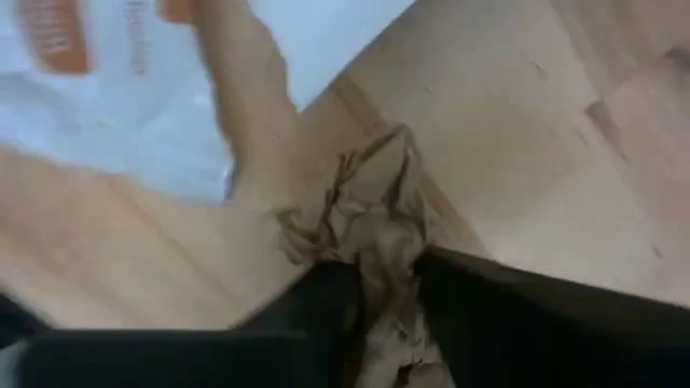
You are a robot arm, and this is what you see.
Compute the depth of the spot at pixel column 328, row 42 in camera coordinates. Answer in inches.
2.6
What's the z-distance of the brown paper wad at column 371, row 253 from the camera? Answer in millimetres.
102
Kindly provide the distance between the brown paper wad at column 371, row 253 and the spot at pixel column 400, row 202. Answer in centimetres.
1.7
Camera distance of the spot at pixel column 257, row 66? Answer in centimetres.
9.7
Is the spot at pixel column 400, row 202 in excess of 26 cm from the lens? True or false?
false
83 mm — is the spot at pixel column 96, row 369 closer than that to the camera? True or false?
true
